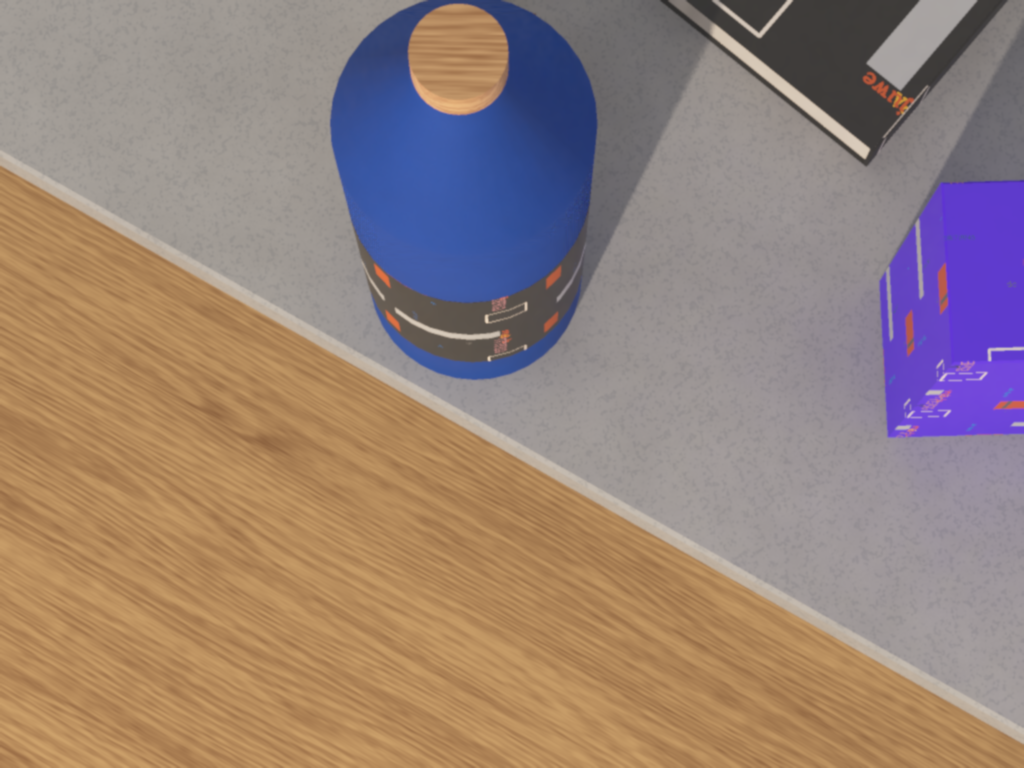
Tell me how far into the scene the bottle at pixel (468, 181) sits, measured from the camera. Tell me briefly.
Answer: The bottle at pixel (468, 181) appears at a camera distance of 83.7 centimeters.
Tell me how far into the scene the spot at (725, 2) sits, measured from the camera. Tell me briefly.
Answer: The spot at (725, 2) appears at a camera distance of 109.5 centimeters.
Tell me how far into the scene the spot at (246, 124) sits, measured from the camera. Tell me briefly.
Answer: The spot at (246, 124) appears at a camera distance of 111.2 centimeters.
Tell me how far into the scene the spot at (541, 203) sits, measured from the camera. Tell me briefly.
Answer: The spot at (541, 203) appears at a camera distance of 85.7 centimeters.
Tell me how far into the scene the spot at (529, 138) sits, measured from the camera. Tell me briefly.
Answer: The spot at (529, 138) appears at a camera distance of 83.6 centimeters.
Tell me how far into the scene the spot at (926, 277) sits, measured from the camera. Tell me briefly.
Answer: The spot at (926, 277) appears at a camera distance of 97.6 centimeters.
